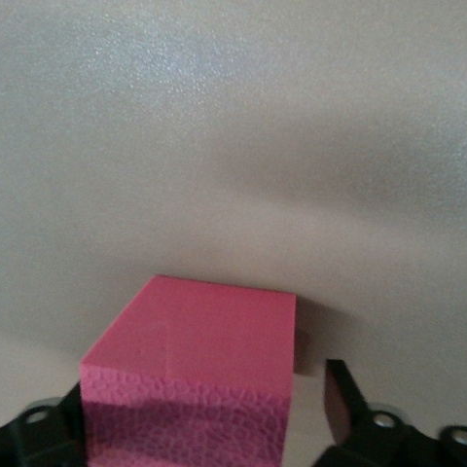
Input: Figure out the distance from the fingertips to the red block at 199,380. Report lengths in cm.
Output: 6.4
